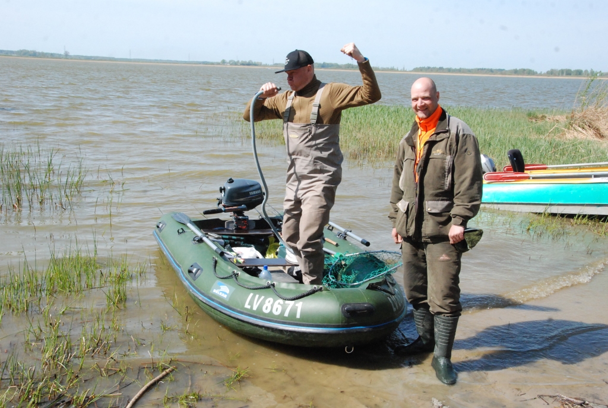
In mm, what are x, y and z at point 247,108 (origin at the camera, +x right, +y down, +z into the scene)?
(-444, -752, 4414)

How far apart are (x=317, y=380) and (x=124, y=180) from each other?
673 cm

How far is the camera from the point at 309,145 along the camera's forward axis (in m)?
3.97

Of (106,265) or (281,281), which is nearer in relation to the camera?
(281,281)

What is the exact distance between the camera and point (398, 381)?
12.2 ft

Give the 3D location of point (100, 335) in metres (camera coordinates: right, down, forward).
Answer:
(-1.52, 0.98, 4.16)

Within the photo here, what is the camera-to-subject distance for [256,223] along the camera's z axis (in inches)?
238

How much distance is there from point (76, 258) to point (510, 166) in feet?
21.0

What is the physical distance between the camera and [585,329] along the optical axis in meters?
4.54

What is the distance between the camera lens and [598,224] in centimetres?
772

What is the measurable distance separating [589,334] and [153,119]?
14.7 m

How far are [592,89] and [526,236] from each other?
31.1 feet

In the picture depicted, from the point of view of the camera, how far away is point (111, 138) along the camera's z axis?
1321cm

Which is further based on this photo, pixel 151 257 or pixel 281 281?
pixel 151 257

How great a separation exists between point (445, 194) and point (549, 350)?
1.72 meters

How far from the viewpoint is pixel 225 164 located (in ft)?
36.4

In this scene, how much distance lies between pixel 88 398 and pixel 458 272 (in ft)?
7.79

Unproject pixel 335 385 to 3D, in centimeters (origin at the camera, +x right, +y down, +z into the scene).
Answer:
(21, 120, 367)

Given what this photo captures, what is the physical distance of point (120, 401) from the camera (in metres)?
3.40

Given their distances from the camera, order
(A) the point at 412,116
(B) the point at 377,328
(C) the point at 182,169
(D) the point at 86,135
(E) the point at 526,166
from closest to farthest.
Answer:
(B) the point at 377,328 → (E) the point at 526,166 → (C) the point at 182,169 → (D) the point at 86,135 → (A) the point at 412,116

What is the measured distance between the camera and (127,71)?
196 ft

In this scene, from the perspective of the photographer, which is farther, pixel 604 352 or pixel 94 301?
pixel 94 301

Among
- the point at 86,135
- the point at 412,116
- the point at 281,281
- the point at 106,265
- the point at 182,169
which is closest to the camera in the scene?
the point at 281,281
